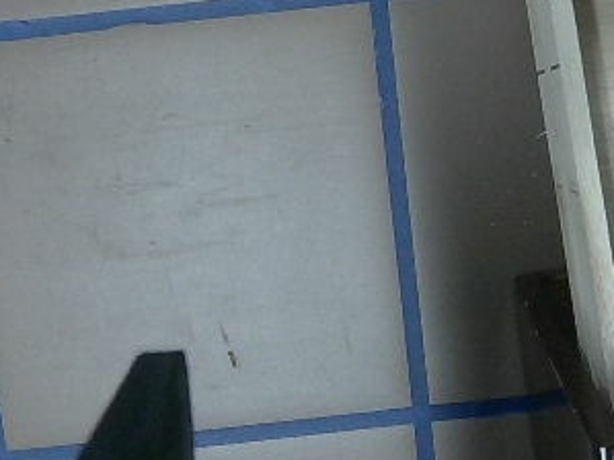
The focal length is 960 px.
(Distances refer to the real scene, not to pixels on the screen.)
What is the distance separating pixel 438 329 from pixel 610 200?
0.557ft

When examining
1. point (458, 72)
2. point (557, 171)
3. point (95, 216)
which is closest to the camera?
point (557, 171)

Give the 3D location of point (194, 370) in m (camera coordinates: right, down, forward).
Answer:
(-0.062, 0.078, 0.558)

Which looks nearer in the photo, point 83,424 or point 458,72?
point 458,72

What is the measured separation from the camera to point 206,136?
53.0 cm

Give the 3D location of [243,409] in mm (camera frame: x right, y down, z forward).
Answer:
(-35, 100, 560)

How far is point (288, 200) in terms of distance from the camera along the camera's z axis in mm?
533

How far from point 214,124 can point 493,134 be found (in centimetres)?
15.2

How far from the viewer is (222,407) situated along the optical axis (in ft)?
1.841

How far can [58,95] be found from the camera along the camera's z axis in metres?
0.532

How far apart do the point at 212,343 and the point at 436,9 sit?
0.223 metres

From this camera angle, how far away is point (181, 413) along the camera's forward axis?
146 millimetres

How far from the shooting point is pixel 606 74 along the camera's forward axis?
0.390 metres

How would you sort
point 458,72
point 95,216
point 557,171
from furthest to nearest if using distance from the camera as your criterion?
point 95,216
point 458,72
point 557,171

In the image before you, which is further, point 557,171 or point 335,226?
point 335,226

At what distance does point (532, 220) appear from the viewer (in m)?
0.523

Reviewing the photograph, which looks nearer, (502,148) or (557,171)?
(557,171)

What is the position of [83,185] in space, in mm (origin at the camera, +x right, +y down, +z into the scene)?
(-122, -25, 542)

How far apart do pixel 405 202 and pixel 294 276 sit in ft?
0.243

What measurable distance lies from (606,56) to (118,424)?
1.041ft

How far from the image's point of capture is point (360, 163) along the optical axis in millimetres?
525

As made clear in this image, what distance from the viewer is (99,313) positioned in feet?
1.824

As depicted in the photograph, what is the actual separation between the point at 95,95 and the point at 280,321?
0.160 metres
